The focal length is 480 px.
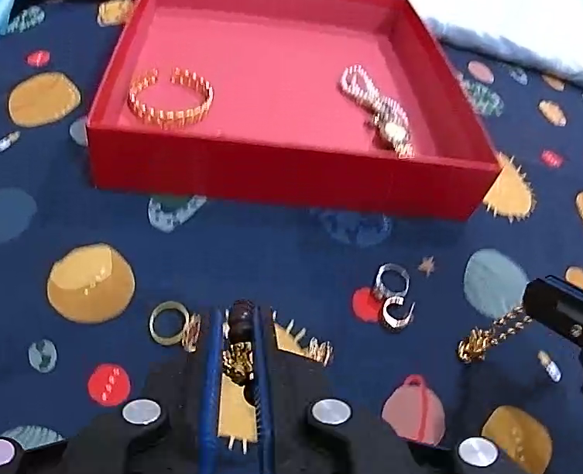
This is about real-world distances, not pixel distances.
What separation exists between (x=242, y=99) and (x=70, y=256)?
0.172m

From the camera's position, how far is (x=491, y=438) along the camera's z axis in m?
0.219

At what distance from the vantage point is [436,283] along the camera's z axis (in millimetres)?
270

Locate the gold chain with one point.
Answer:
(491,335)

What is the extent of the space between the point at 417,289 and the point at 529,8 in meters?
0.510

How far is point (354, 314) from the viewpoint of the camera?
0.249 metres

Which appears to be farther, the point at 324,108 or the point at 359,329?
the point at 324,108

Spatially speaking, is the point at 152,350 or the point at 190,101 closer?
the point at 152,350

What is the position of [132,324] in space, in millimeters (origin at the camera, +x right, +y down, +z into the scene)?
(-75, 43, 218)

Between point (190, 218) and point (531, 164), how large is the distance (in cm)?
28.5

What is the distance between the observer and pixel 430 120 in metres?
0.358

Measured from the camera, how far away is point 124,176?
9.96 inches

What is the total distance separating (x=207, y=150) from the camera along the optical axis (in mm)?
241

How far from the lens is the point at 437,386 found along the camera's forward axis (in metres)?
0.233

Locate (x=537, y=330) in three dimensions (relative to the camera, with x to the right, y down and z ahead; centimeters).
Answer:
(15.3, 6.0, 26.5)

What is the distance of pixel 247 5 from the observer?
40.5 centimetres

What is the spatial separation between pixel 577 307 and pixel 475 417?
8.3cm

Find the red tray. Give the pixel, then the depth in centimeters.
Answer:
(282, 172), 25.7 centimeters

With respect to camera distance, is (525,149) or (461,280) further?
(525,149)
